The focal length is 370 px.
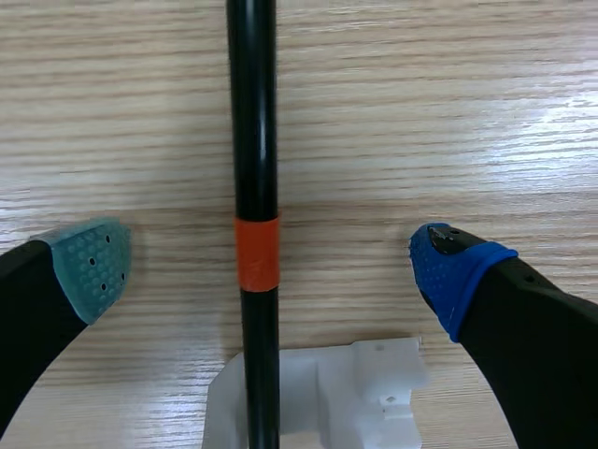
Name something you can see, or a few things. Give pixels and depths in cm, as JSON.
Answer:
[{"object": "small white stand", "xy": [318, 398], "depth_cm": 14.7}]

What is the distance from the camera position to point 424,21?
0.352 feet

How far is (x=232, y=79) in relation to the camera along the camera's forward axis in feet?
0.30

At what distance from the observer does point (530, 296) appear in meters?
0.07

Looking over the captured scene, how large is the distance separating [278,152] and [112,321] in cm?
10.0

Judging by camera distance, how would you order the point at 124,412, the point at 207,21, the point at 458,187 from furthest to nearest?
the point at 124,412 > the point at 458,187 > the point at 207,21

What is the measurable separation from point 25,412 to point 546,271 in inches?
9.60

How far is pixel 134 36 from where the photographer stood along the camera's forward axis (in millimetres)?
105

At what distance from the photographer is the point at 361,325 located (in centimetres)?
15.7

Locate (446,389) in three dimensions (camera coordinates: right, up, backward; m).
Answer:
(0.069, -0.082, -0.177)

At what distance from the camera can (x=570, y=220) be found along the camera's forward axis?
13.9 centimetres

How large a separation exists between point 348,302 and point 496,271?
0.254ft

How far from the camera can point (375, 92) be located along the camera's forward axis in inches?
4.55

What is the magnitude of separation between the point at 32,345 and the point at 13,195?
0.227 feet

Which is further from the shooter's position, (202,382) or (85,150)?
(202,382)

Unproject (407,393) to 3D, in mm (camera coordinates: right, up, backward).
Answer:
(40, -66, -141)

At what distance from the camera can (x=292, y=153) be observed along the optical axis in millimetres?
123

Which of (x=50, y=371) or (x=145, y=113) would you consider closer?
(x=145, y=113)
